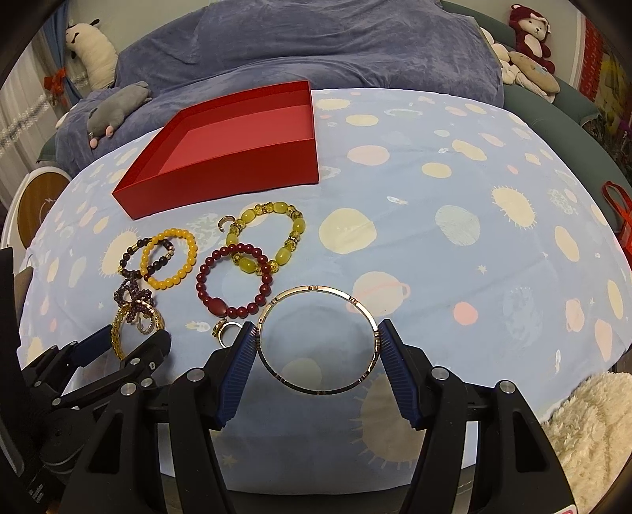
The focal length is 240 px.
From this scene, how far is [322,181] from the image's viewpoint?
0.234 meters

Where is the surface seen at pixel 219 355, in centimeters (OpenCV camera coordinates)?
(-3.9, 3.5, 8.7)

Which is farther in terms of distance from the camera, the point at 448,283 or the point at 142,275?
the point at 142,275

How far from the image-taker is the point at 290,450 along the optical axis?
11.3 centimetres

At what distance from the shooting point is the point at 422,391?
68mm

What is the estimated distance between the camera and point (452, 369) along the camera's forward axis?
12.9 cm

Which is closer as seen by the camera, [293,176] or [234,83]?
[293,176]

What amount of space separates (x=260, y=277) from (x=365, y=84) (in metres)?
0.890

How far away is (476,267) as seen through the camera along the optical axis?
16.6cm

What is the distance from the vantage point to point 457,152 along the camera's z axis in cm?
25.7

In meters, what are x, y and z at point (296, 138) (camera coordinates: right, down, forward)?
(-0.028, -0.166, 0.289)

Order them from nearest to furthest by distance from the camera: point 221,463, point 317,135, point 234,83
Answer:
point 221,463 < point 317,135 < point 234,83

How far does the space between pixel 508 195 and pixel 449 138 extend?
12.4 cm

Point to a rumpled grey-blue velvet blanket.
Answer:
[316,43]

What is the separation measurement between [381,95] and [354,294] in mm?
419

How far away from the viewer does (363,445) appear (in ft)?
0.367

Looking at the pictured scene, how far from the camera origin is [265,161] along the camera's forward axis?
0.204m

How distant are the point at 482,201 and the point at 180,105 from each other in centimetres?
106.6
